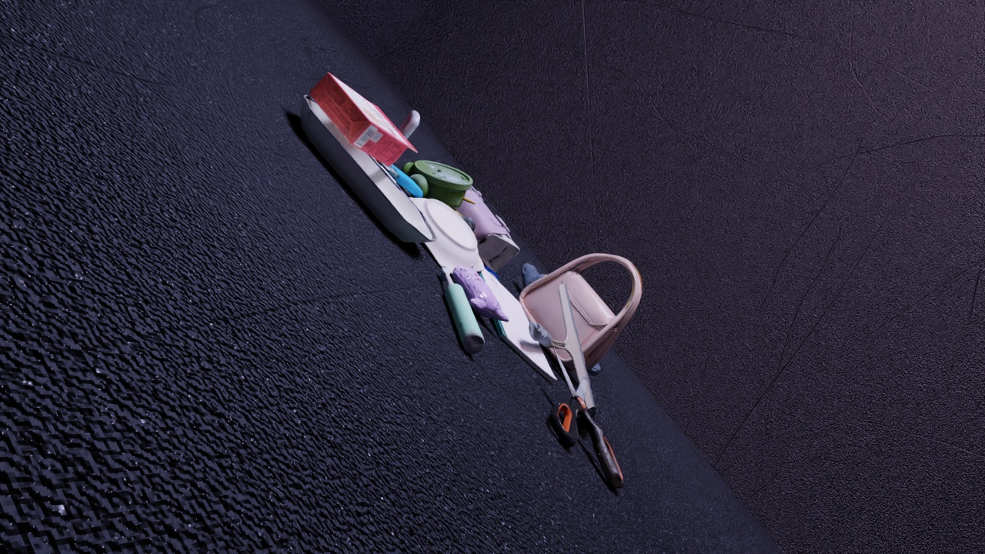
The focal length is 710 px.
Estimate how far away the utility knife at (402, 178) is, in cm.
111.9
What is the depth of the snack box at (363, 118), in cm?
100.5
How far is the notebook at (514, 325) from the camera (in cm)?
117.8
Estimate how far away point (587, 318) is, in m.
1.337
